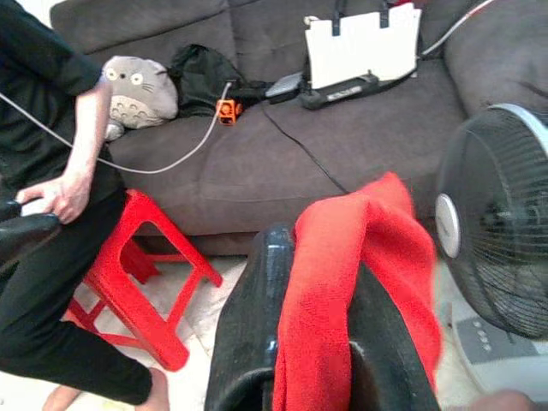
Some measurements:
Looking from the camera, how much further away is pixel [164, 225] than pixel [100, 161]?
Around 16.5 centimetres deeper.
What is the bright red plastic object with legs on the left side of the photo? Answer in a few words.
A plastic stool
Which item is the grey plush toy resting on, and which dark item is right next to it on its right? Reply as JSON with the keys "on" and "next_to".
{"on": "sofa", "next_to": "black bag"}
Which is the far one, pixel [22, 90] or the red fabric at pixel [343, 283]?
Pixel [22, 90] is the more distant one.
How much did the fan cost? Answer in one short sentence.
The photo doesn't show what the fan cost, so I can't tell.
